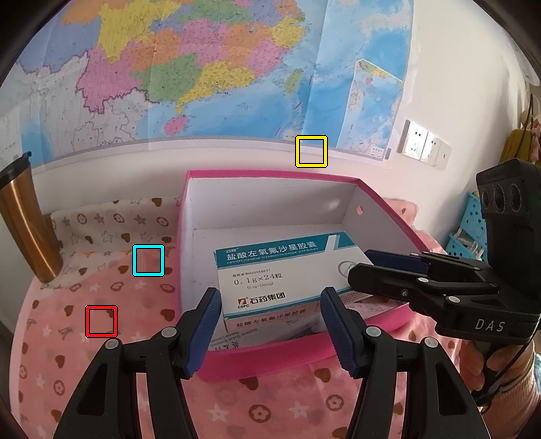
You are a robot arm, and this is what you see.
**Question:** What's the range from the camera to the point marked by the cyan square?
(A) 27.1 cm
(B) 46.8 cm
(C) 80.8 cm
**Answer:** (A)

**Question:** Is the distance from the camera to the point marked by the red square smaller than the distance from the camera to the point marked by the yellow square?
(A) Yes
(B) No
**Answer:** (A)

